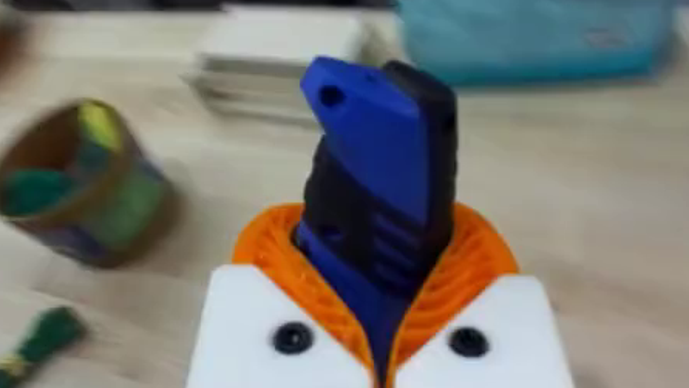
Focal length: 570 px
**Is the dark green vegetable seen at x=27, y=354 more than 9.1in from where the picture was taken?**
Yes

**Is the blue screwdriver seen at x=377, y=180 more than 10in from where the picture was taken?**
No

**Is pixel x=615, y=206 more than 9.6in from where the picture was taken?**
Yes

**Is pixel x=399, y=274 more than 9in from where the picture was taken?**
No

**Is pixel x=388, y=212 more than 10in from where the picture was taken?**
No

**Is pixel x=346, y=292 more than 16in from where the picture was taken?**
No

